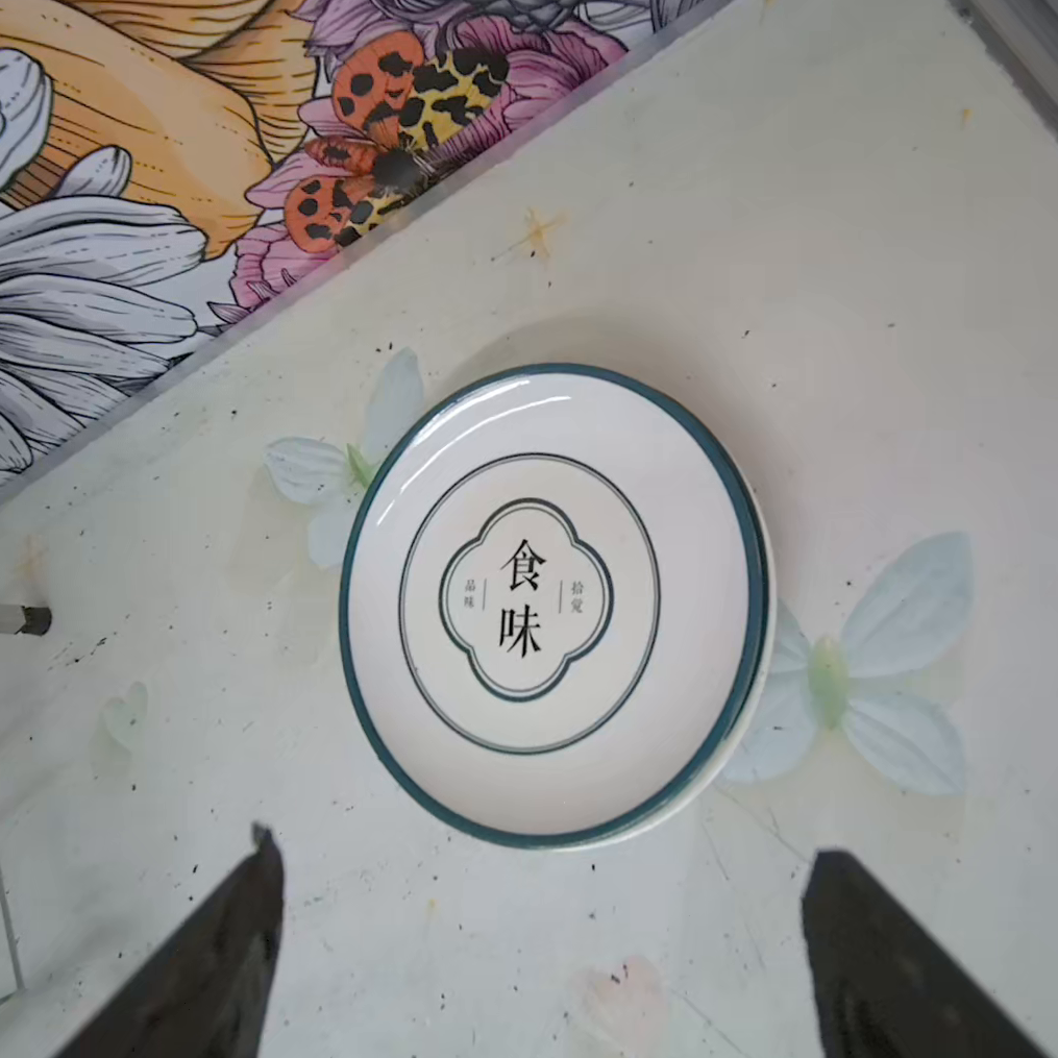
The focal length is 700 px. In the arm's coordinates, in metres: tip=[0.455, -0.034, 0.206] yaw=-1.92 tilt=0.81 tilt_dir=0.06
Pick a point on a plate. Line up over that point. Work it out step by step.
Plate: pixel (560, 562)
Spot straight below the gripper: (736, 763)
Error right in the image: about -0.063 m
Error up in the image: about 0.074 m
Image right, in the arm's axes = (cos(yaw), sin(yaw)) = (cos(-1.92), sin(-1.92)) = (-0.342, -0.940)
Image up, in the arm's axes = (-sin(yaw), cos(yaw)) = (0.940, -0.342)
Move = error right * image right + error up * image up = -0.063 * (-0.342, -0.940) + 0.074 * (0.940, -0.342) = (0.091, 0.034) m
Goal = tip + move = (0.455, -0.034) + (0.091, 0.034) = (0.546, 0.000) m
Distance to move = sqrt(0.091^2 + 0.034^2) = 0.097 m
Lined up before the move (within 0.02 m)? 0.097 >= 0.02, so no
